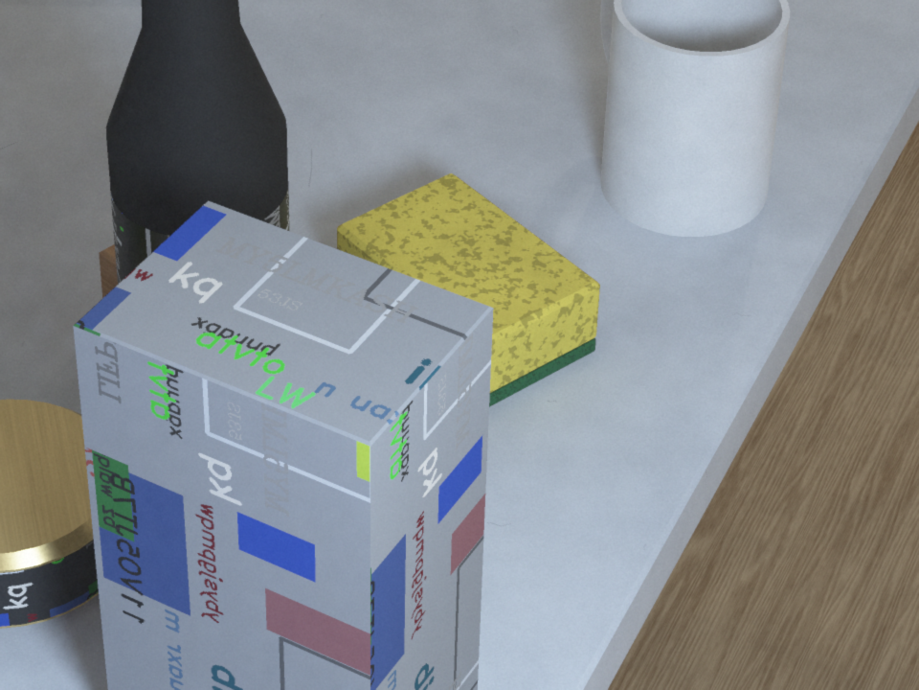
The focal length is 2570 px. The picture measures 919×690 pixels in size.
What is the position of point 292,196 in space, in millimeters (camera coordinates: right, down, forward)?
(-69, -61, 1056)

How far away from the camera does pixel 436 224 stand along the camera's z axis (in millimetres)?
988

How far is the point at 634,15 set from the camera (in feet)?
3.404

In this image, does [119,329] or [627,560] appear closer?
[119,329]

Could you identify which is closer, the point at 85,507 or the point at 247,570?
the point at 247,570

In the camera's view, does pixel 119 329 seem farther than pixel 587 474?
No

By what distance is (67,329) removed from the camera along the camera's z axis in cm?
98.8

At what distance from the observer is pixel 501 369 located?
95.0 cm

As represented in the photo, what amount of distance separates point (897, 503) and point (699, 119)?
3.770 feet

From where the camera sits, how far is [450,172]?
1.071 metres

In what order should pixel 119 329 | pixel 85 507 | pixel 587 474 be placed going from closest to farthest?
pixel 119 329 → pixel 85 507 → pixel 587 474

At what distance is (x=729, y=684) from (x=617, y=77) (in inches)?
39.60

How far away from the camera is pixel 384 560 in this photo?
725 millimetres

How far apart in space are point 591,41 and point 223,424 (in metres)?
0.479

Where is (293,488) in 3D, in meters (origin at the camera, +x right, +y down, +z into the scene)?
(-0.046, 0.040, 0.715)

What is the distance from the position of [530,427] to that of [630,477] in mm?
44

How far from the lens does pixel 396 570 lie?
736mm

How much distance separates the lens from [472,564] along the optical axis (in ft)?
2.597

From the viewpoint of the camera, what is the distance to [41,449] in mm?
884

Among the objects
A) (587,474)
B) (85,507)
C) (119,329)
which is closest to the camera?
(119,329)

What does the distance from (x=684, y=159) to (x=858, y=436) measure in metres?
1.181

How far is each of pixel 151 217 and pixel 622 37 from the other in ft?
0.792

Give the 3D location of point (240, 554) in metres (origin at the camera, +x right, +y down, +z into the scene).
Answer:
(-0.063, 0.061, 0.744)
